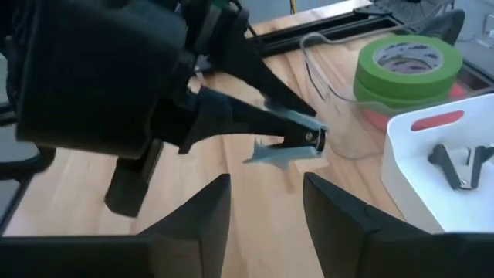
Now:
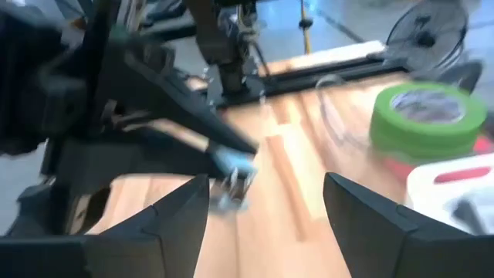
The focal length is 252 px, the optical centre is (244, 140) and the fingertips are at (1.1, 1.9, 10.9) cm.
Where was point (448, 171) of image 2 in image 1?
[424, 118]
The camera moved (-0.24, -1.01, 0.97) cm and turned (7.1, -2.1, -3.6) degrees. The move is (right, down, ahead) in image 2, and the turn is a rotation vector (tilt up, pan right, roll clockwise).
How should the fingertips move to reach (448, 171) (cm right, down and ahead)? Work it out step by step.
Same point in image 1: (424, 118)
Lens distortion: small, but there's too little parallax to triangulate reliably
Estimated depth ≈ 25.2 cm
Right of the camera ≈ 20.7 cm
Down from the camera ≈ 3.2 cm
Offset = (right, down, depth) - fingertips = (20.7, 3.2, 25.2) - (1.1, 1.9, 10.9) = (19.6, 1.3, 14.3) cm
Would closing now pinch that exact spot? no
